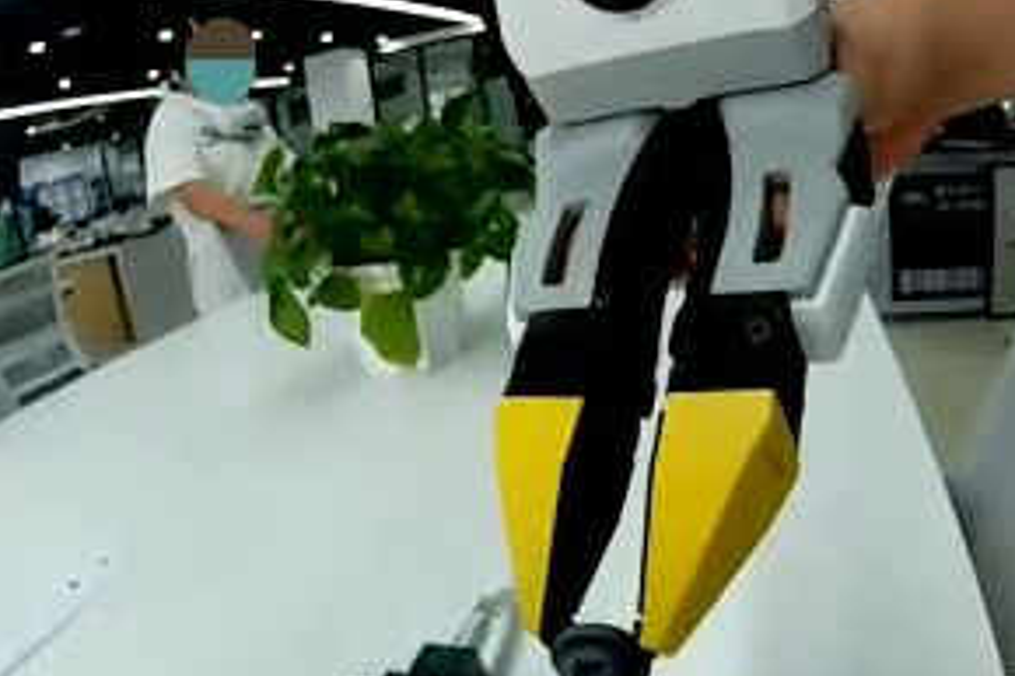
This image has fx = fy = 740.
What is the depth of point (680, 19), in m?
0.15
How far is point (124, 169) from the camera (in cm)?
539.3
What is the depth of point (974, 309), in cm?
273.4
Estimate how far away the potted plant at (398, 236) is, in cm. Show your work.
Real size ≈ 27.2 cm
Edges: (371, 128), (430, 362)
Apparent size = √((430 − 371)² + (362 − 128)²) = 241 px
Distance from the camera = focal length × real size ÷ apparent size = 740 × 27.2 ÷ 241 = 83.5 cm
